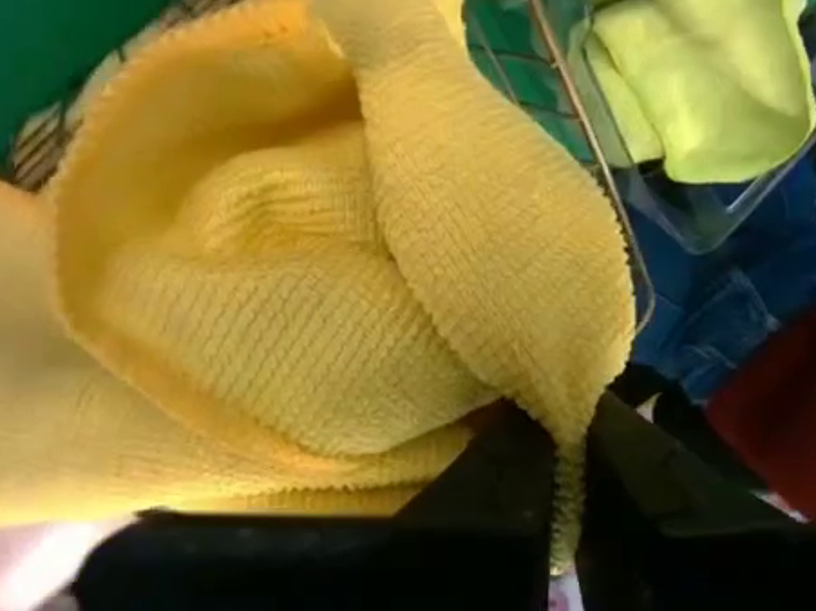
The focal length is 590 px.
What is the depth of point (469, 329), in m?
0.094
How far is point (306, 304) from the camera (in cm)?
10.1
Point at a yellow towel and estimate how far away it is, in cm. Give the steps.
Location: (701, 40)
Edges: (594, 71), (809, 71)
Span in the image = 809 - 594 = 215 px
True span ≈ 12.1 cm
Distance = focal length × true span / span in the image = 590 × 12.1 / 215 = 33.2 cm
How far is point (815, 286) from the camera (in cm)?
80.9
